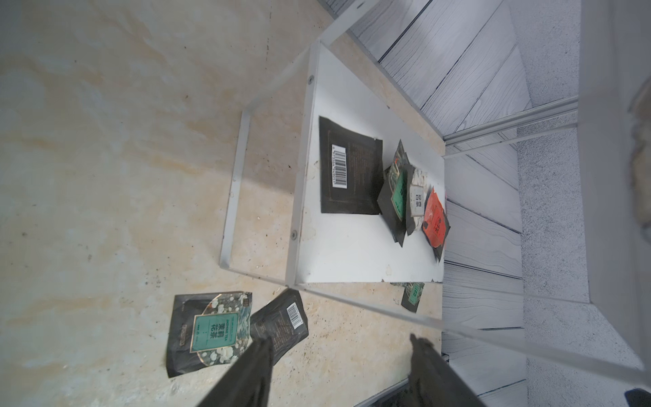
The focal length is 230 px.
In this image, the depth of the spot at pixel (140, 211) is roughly 24 cm.
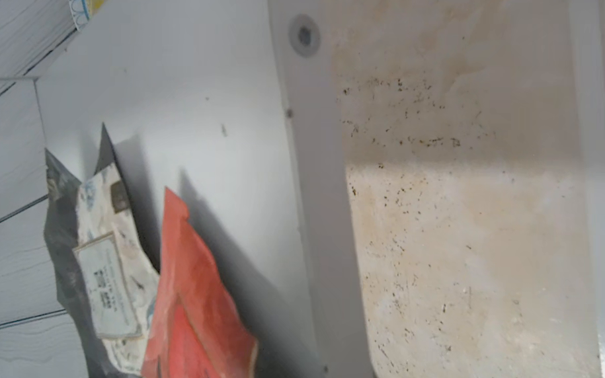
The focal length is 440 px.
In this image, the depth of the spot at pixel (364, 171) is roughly 31 cm.
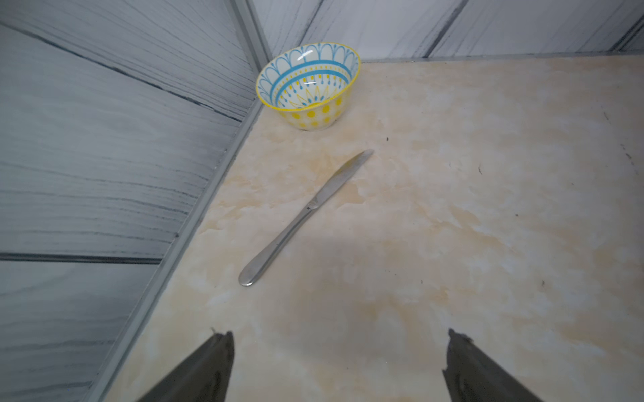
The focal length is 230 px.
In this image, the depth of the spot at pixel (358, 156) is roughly 25 cm.
